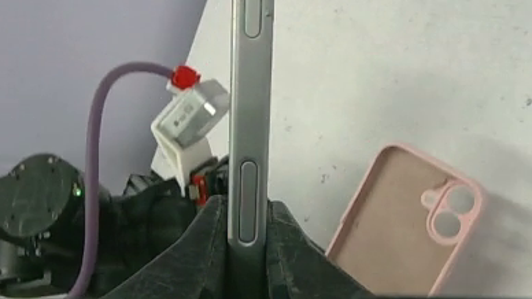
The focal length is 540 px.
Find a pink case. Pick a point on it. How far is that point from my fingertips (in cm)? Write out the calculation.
Where the fingertips would meet: pixel (247, 209), depth: about 14.9 cm
Pink case: pixel (414, 210), depth: about 34.2 cm
Forward = object depth - fingertip depth = 34.2 - 14.9 = 19.3 cm
Right of the fingertips: about 10.2 cm
Down from the fingertips: about 2.5 cm
Straight-line distance = sqrt(forward^2 + right^2 + down^2) = sqrt(19.3^2 + 10.2^2 + 2.5^2) = 22.0 cm
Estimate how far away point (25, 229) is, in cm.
32.5
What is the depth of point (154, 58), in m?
0.828
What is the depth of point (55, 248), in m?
0.337
